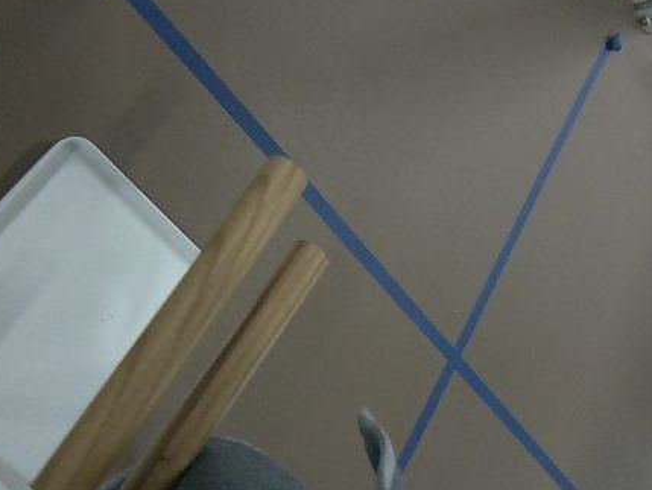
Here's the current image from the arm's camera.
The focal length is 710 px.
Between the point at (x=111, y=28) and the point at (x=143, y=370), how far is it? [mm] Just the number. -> 193
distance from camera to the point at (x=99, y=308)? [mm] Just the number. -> 323
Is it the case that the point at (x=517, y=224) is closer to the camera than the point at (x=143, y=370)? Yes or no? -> no
